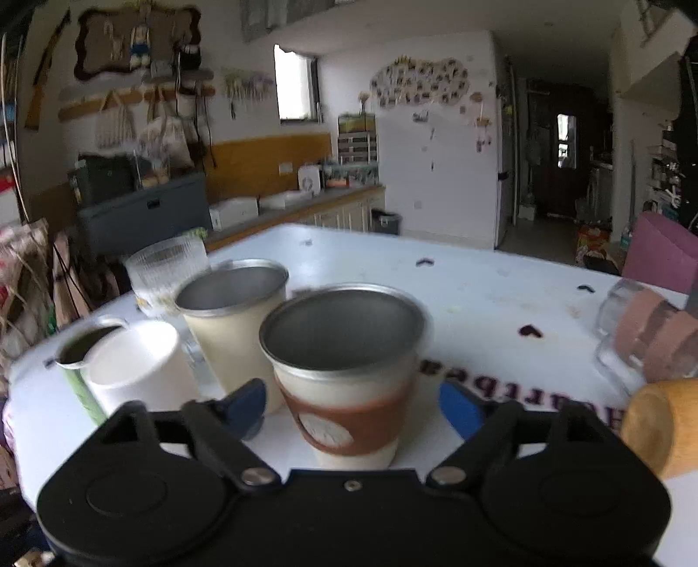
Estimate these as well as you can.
The spot at [277, 52] lies at roughly 211.8 centimeters from the camera.
From the spot at [486, 328] to the spot at [618, 282] it is 15.1 centimeters.
The spot at [469, 88] and the spot at [277, 52] sit about 164.3 centimeters from each other.
Measured in 3D, the distance from the spot at [507, 397] to the spot at [535, 427] is 17.0 centimeters.
The distance between the lens and the spot at [535, 427] is 7.8 centimeters.
Of the spot at [507, 397] and the spot at [469, 88], the lower depth value goes to the spot at [507, 397].
